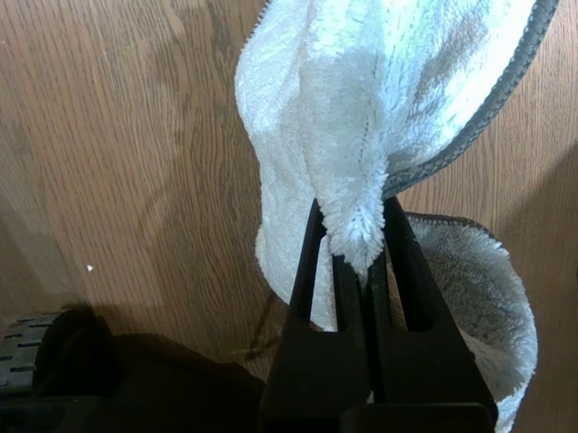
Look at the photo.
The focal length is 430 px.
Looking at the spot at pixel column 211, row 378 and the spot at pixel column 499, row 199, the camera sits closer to the spot at pixel column 499, row 199.
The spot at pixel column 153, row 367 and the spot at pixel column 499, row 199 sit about 442 mm from each other.
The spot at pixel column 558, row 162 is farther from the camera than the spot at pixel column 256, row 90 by 263 mm.
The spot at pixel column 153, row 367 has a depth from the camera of 518 mm.
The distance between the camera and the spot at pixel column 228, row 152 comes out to 457 mm.
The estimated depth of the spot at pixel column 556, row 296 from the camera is 509 mm.
